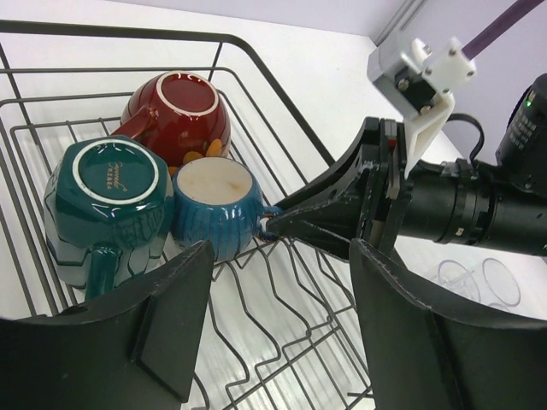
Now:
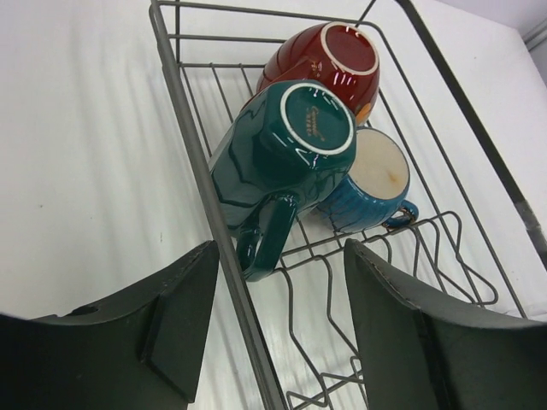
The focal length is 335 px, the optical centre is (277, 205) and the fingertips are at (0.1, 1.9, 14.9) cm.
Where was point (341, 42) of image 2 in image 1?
[177, 88]
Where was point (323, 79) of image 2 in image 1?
[163, 125]
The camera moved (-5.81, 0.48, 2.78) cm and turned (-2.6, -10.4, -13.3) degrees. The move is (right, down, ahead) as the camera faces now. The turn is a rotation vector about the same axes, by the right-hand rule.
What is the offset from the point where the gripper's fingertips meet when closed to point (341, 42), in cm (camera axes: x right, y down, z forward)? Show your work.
Same point in image 1: (177, 88)
Lens distortion: small
Corrected for the turn = (177, 88) rotated by (2.6, 10.4, 13.3) degrees = (269, 62)
Parallax in x = 269 − 341 = -72 px
Pixels from centre = 269 − 277 = -8 px
Depth = (focal length × move right − pixels from centre × move ahead) / parallax = (335 × (-5.81) − (-8) × 2.78) / (-72) = (-1946.35 − (-22.24)) / (-72) = -1924.11 / (-72) = 26.7 cm
Right of the camera ≈ 5.1 cm
Down from the camera ≈ -13.2 cm
Offset = (right, down, depth) − fingertips = (5.1, -13.2, 26.7) − (0.1, 1.9, 14.9) = (5.0, -15.1, 11.8) cm
Would closing now pinch that exact spot? no
